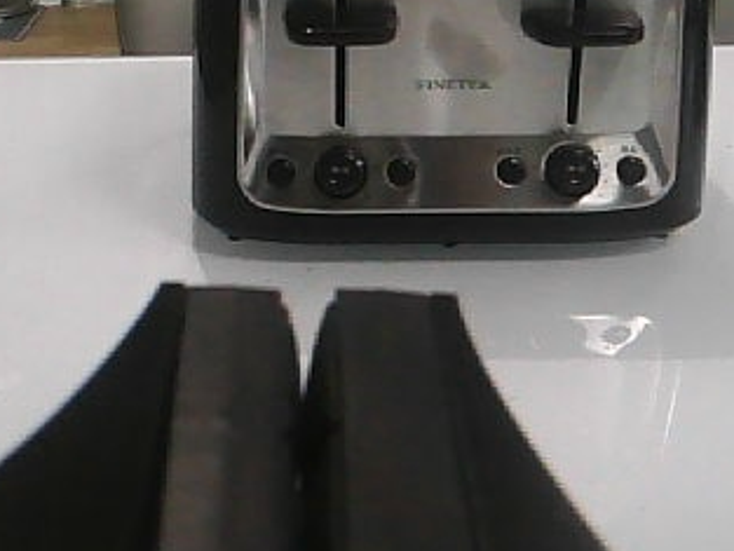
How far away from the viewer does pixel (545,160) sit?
0.577 meters.
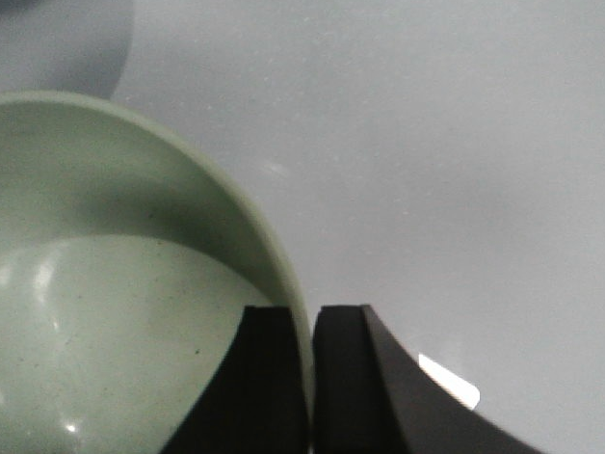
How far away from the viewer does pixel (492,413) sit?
0.177 meters.
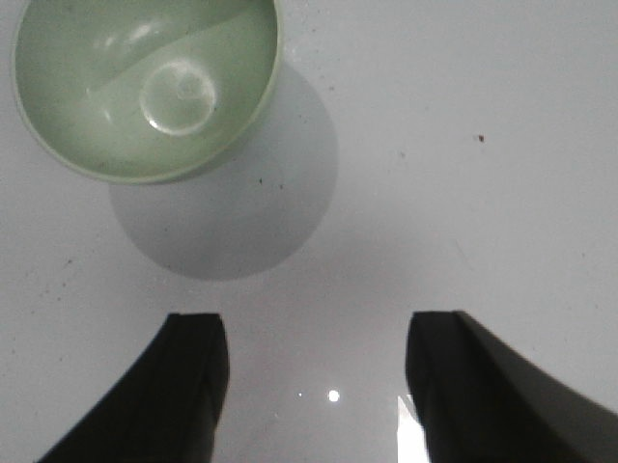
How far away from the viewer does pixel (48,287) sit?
0.274 meters.
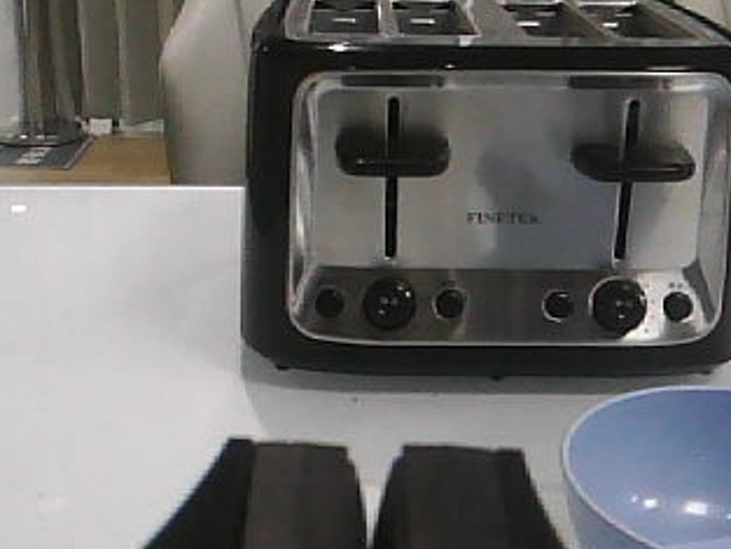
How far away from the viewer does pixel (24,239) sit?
0.804 meters.
